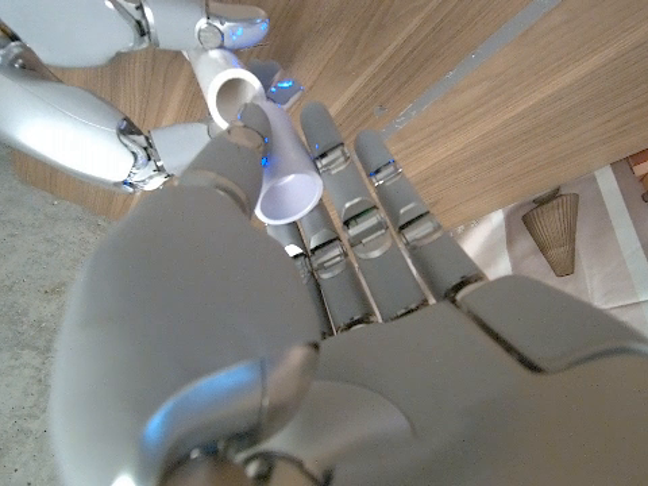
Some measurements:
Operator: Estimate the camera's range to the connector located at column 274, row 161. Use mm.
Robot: around 129 millimetres
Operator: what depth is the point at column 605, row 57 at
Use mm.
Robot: around 329 millimetres
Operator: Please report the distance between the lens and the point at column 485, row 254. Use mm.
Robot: around 539 millimetres
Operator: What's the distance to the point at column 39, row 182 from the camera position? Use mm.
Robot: around 639 millimetres
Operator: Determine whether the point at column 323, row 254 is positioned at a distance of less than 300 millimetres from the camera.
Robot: yes
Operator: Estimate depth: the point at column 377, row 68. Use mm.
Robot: around 362 millimetres
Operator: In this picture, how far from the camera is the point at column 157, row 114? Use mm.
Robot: around 448 millimetres
